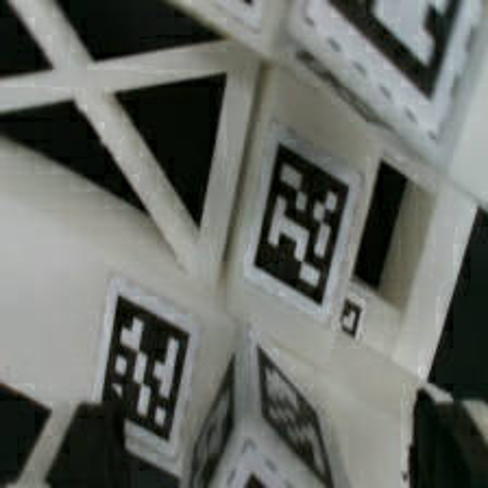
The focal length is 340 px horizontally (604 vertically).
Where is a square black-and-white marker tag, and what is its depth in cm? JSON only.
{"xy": [149, 347], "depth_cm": 9.7}
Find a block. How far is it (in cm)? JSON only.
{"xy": [260, 430], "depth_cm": 6.9}
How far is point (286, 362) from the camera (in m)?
0.098
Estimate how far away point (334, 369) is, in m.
0.105
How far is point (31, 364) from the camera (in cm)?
9.6
